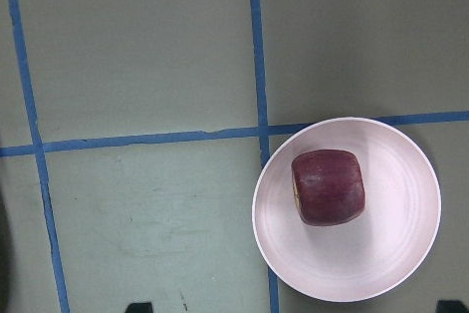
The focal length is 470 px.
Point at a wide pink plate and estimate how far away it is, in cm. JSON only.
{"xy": [354, 260], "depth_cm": 51.7}
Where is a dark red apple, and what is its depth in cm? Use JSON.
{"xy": [326, 175], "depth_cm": 42.5}
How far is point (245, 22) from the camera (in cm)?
46.6
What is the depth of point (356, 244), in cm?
51.4
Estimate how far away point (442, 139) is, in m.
0.495
